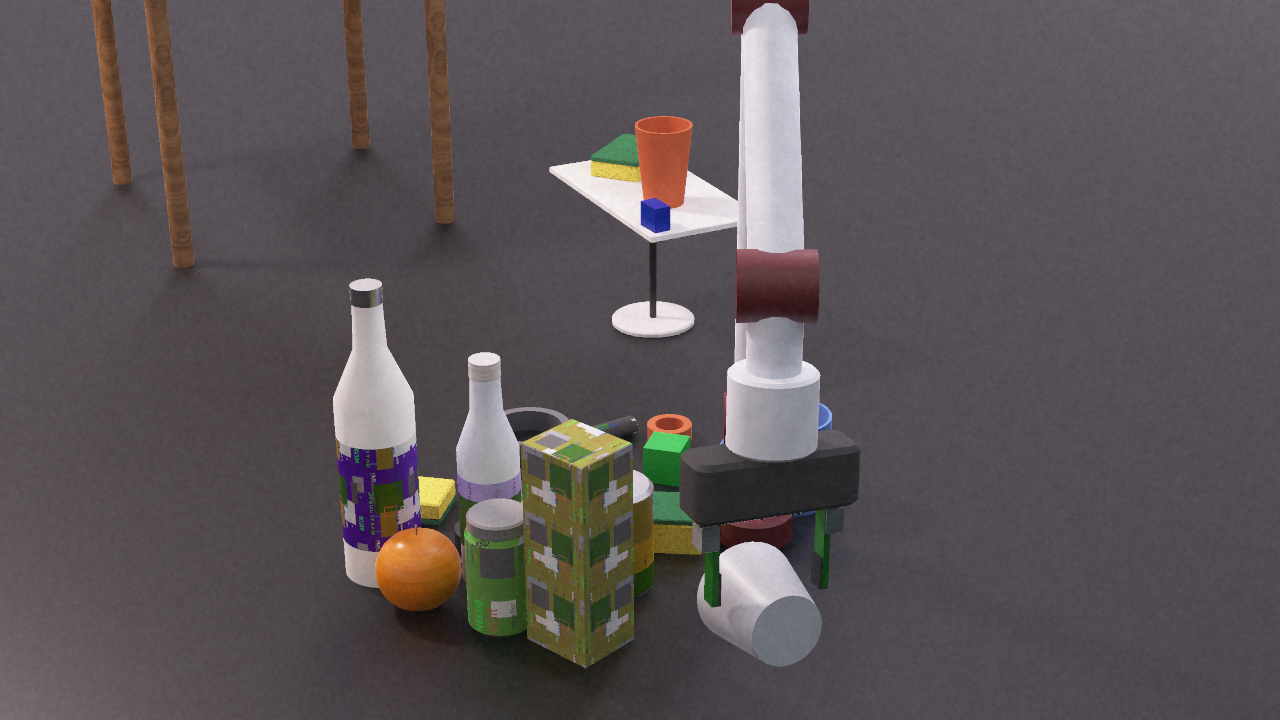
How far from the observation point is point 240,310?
2.527m

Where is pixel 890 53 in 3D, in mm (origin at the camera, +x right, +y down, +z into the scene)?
(463, -566, 3622)

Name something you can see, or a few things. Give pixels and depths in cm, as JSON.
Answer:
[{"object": "cup", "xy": [664, 157], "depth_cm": 231.6}, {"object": "block", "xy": [664, 457], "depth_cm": 207.3}]

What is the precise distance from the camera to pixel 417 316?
2.506 metres

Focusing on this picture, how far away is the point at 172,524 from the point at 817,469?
75.8cm

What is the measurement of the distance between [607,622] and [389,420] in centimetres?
27.8

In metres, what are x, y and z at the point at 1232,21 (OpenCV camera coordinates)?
(1.153, -0.659, 3.817)

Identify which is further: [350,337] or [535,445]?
[350,337]

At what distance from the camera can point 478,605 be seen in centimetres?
180.1

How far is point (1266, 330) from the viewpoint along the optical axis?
8.041 feet

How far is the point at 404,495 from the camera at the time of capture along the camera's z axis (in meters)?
1.868

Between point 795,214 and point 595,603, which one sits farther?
point 595,603

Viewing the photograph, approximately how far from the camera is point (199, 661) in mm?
1782

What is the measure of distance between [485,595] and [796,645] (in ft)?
1.059

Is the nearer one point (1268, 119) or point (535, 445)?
point (535, 445)

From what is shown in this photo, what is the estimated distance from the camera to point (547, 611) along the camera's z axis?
1778mm

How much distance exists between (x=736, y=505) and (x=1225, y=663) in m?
0.516

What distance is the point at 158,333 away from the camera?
2461 mm
